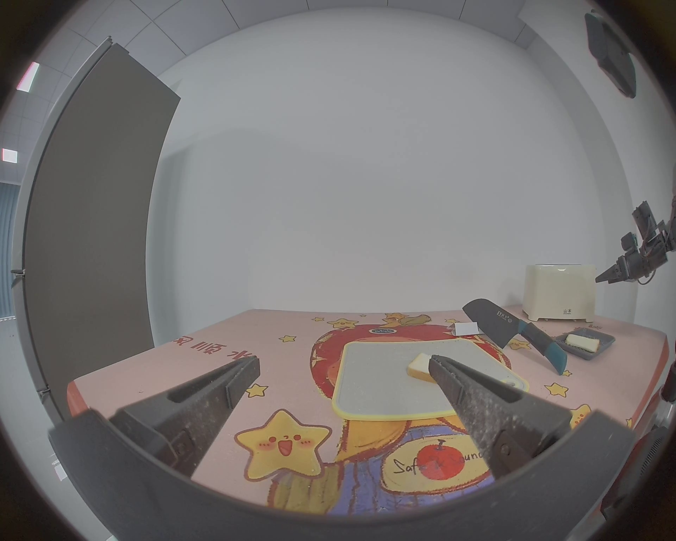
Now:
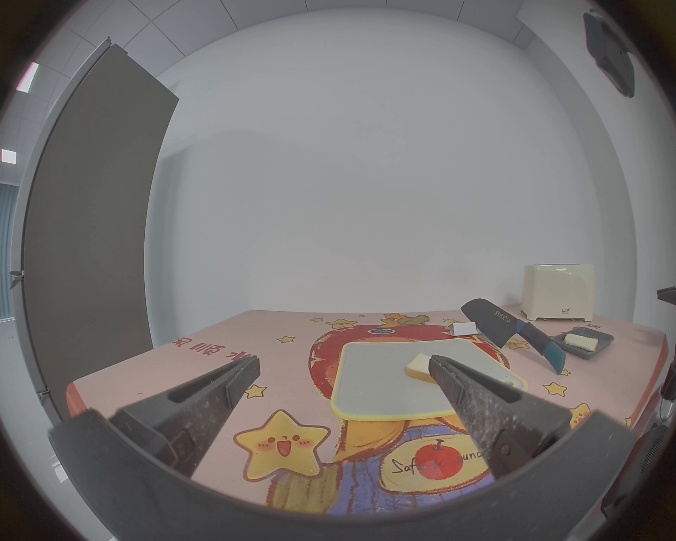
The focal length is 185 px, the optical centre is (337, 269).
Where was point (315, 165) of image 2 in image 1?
[314, 121]
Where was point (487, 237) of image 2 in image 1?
[495, 192]
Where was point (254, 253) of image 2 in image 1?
[255, 214]
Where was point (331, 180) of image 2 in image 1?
[331, 135]
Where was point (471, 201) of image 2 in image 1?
[479, 156]
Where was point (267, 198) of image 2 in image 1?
[265, 158]
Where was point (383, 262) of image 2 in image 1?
[389, 215]
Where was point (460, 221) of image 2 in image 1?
[467, 174]
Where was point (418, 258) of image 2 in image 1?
[425, 211]
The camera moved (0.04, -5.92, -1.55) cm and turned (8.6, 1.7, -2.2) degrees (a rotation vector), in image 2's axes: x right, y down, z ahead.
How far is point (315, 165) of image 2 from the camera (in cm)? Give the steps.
In image 1: (314, 121)
Lens distortion: too large to triangulate
Depth ~ 70.1 cm
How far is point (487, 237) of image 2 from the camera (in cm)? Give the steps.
In image 1: (495, 192)
Lens distortion: too large to triangulate
Depth ~ 63.0 cm
